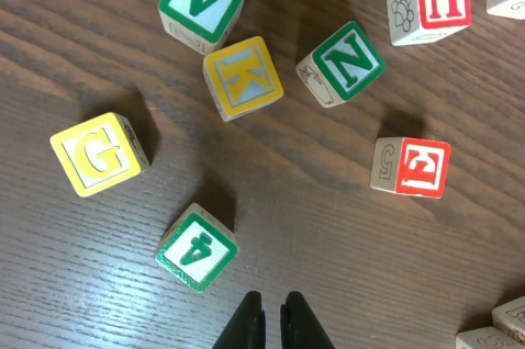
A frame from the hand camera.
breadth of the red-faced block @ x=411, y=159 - 1.5 in
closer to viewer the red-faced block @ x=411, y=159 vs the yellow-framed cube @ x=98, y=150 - The yellow-framed cube
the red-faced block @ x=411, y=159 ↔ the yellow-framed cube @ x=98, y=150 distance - 6.0 in
